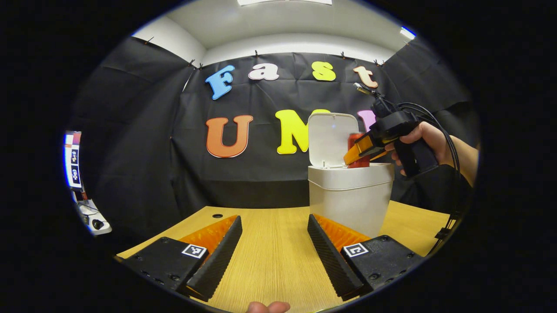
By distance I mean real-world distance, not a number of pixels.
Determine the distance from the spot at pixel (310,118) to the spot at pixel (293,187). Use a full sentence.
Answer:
In the real scene, the spot at pixel (310,118) and the spot at pixel (293,187) are separated by 18.1 in, point to point.
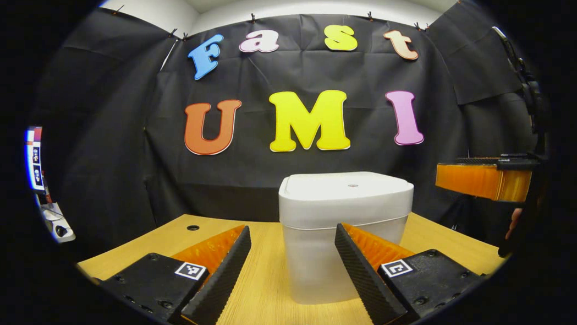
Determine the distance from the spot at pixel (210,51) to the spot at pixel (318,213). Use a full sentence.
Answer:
In the real scene, the spot at pixel (210,51) and the spot at pixel (318,213) are separated by 41.7 in, point to point.
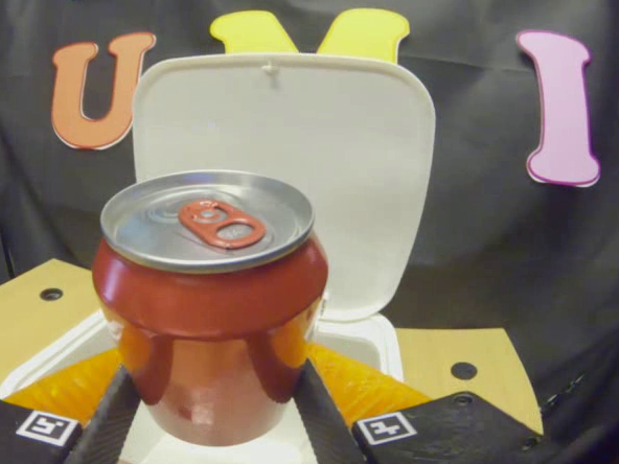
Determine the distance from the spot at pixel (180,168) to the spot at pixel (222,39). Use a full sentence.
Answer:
In the real scene, the spot at pixel (180,168) and the spot at pixel (222,39) are separated by 17.7 in, point to point.
